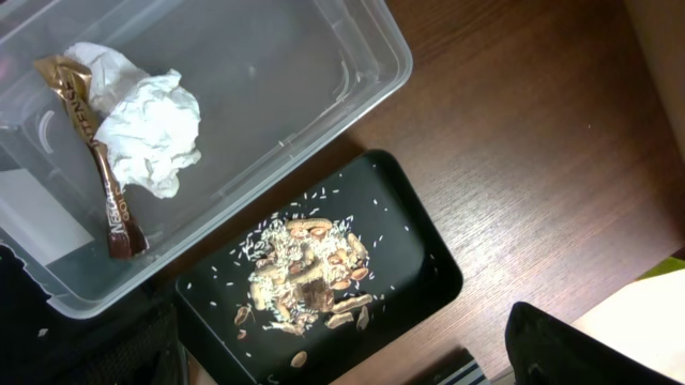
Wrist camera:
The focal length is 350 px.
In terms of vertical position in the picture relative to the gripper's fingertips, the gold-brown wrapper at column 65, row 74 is further up.
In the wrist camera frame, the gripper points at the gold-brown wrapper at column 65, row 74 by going up.
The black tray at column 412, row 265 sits 31.8 cm from the gripper's fingertips.
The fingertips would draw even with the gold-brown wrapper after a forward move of 20.9 cm.
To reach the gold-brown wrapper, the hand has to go left.
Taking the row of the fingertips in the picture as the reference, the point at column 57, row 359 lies below it.
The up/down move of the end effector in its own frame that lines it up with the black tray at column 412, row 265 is 17.1 cm down.
